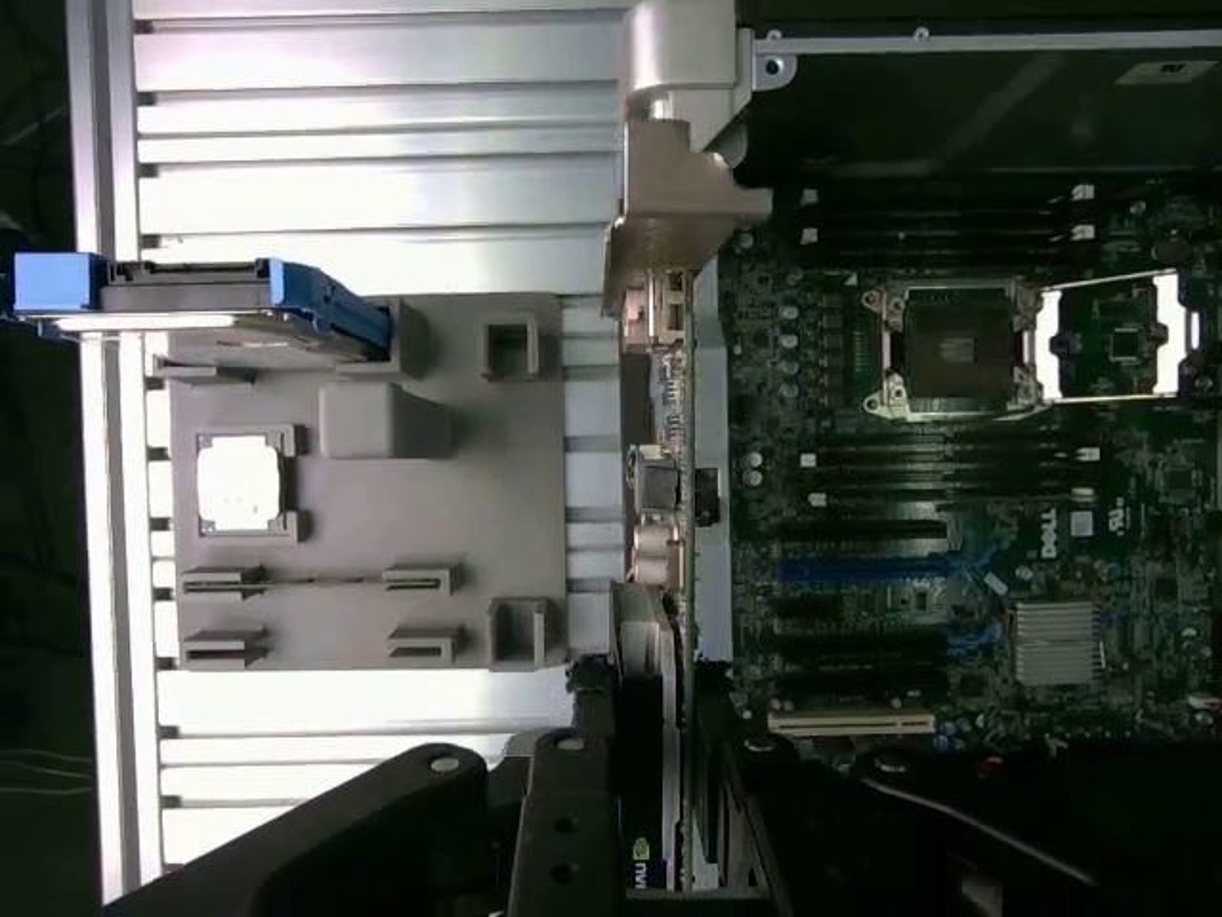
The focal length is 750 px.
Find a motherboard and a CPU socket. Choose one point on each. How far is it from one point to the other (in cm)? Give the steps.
Motherboard: pixel (978, 520), depth ~ 40.2 cm
CPU socket: pixel (957, 335), depth ~ 39.8 cm
Offset in the image plane ~ 10.0 cm
Depth offset = 40.2 - 39.8 = 0.4 cm
Distance = sqrt(offset in the image plane**2 + depth offset**2) = sqrt(10.0**2 + 0.4**2) = 10.0 cm
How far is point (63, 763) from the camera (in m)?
1.280
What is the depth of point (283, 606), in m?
0.413
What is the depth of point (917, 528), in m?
0.401
